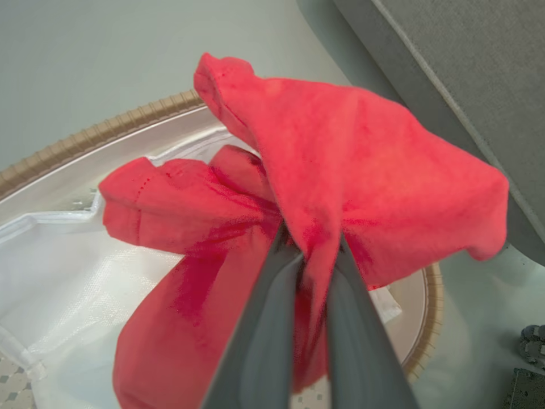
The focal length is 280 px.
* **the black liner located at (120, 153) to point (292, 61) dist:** No black liner visible
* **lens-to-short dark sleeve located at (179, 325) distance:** Short dark sleeve not visible
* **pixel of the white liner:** (52, 267)
